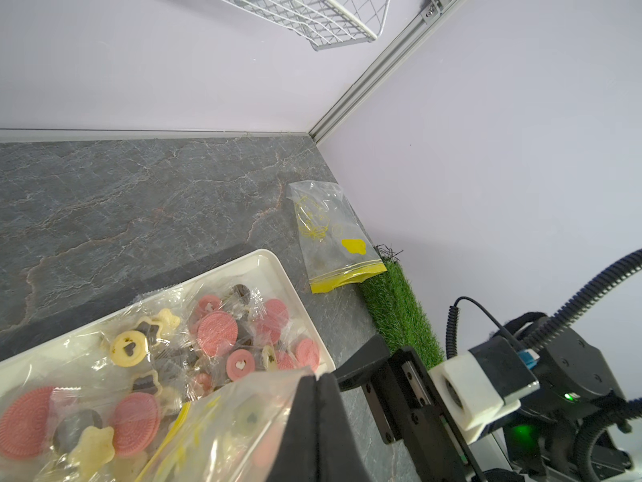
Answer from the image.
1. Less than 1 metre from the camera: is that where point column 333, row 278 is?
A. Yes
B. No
A
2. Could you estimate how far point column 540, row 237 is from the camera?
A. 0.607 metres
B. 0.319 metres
A
